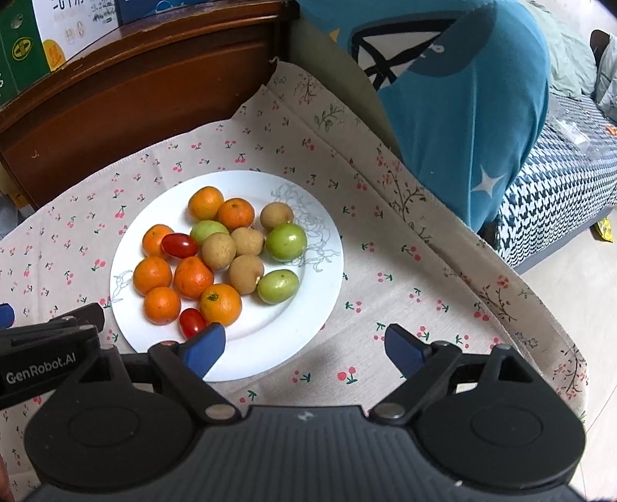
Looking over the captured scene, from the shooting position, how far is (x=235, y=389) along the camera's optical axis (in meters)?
0.183

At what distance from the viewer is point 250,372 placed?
0.181 m

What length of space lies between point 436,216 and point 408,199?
27 millimetres

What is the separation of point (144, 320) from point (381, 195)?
0.224m

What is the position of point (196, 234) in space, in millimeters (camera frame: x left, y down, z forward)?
(90, -21, 226)

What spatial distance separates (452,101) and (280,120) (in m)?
0.224

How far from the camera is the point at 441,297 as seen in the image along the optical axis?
0.219m

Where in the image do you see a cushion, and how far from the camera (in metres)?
(462,115), 0.133 metres

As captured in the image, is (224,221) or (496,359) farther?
(224,221)

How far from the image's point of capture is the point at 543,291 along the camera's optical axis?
55.4 cm

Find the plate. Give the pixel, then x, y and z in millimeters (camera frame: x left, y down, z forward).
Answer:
[328, 278], at (-18, 14, 221)

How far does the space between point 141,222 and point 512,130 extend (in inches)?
12.21

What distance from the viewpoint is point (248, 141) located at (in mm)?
335

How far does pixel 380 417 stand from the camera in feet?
0.181

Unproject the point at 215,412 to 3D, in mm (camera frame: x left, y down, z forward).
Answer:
(20, 35, 56)

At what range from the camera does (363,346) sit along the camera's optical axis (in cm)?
20.2

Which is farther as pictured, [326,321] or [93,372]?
[326,321]

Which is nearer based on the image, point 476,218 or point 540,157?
point 476,218

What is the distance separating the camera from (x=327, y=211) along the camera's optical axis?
0.896 feet
